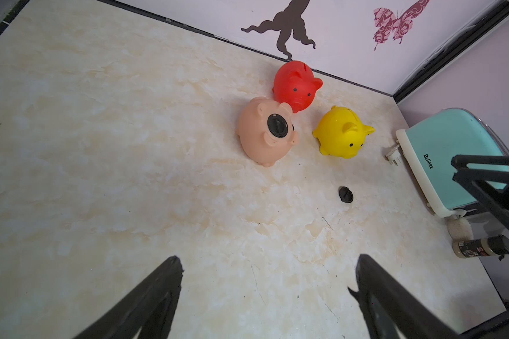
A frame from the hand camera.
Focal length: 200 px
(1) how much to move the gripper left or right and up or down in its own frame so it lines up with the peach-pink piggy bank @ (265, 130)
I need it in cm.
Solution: Left 0.1 cm, down 2.5 cm.
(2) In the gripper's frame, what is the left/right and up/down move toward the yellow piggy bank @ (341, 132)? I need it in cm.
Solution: Right 16.7 cm, down 6.5 cm.
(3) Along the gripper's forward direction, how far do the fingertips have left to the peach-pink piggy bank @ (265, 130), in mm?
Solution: 253 mm.
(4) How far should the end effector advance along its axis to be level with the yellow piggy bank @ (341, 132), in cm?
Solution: 35.0 cm.
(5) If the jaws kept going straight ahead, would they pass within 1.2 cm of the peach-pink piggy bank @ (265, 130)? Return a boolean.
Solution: False
